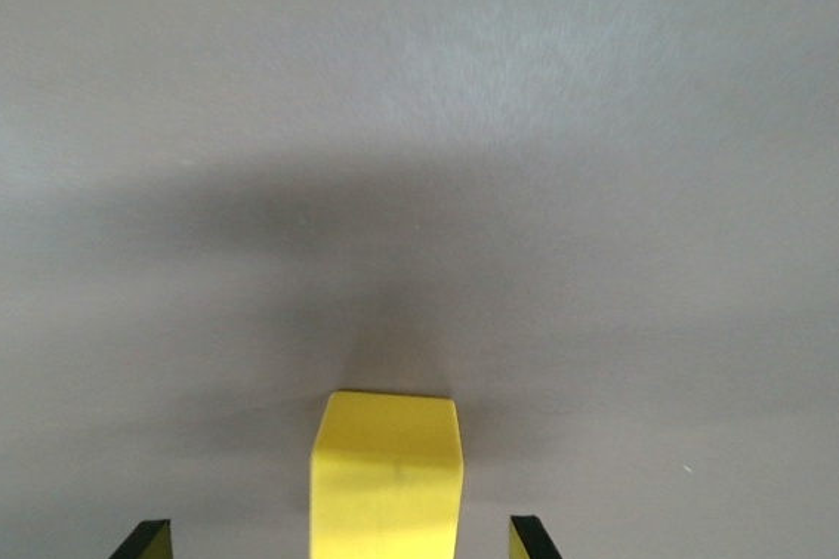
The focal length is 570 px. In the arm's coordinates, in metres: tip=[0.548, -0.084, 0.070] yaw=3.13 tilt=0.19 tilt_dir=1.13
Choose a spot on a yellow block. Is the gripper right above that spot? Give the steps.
Yellow block: at (386, 469)
Going straight down, the gripper lands at: (354, 469)
Error right in the picture: about 0.011 m
Error up in the picture: about 0.001 m
Picture right, in the arm's axes = (cos(yaw), sin(yaw)) = (cos(3.13), sin(3.13)) = (-1.000, 0.012)
Picture up, in the arm's axes = (-sin(yaw), cos(yaw)) = (-0.012, -1.000)
Move = error right * picture right + error up * picture up = 0.011 * (-1.000, 0.012) + 0.001 * (-0.012, -1.000) = (-0.011, -0.001) m
Target = tip + move = (0.548, -0.084) + (-0.011, -0.001) = (0.537, -0.085) m
Length of the move = sqrt((-0.011)^2 + (-0.001)^2) = 0.011 m
Lined up (within 0.02 m)? 0.011 < 0.02, so yes
